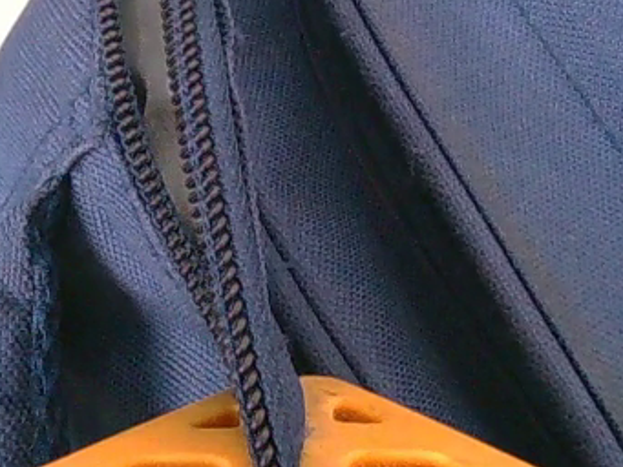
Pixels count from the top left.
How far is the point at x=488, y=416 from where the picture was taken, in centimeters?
roughly 11.0 centimeters
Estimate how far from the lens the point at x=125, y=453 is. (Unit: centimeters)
roughly 7.4 centimeters
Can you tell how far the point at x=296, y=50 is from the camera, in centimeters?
roughly 11.7 centimeters
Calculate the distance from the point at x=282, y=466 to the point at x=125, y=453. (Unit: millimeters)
roughly 17 millimeters
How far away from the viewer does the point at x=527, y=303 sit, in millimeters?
roughly 104 millimeters
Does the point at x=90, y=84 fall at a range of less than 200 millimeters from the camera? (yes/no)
yes
